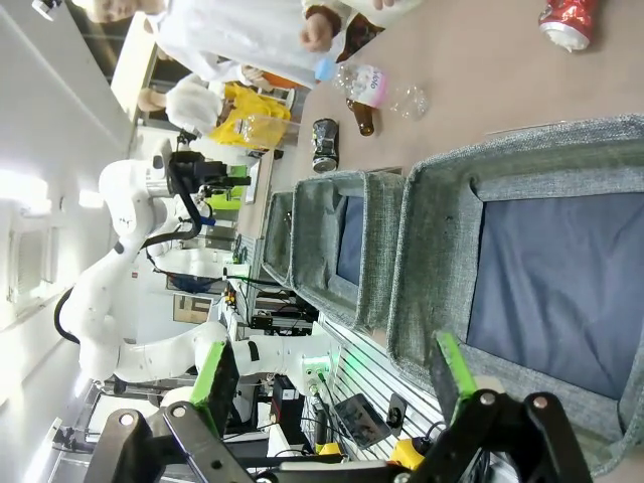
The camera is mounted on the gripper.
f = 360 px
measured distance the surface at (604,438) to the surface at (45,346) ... 3.8 meters
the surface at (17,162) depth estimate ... 2.0 meters
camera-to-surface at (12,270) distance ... 2.1 meters
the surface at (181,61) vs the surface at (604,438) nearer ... the surface at (604,438)
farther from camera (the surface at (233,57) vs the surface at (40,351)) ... the surface at (40,351)
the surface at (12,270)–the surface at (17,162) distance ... 0.8 meters
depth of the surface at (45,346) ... 2.6 meters
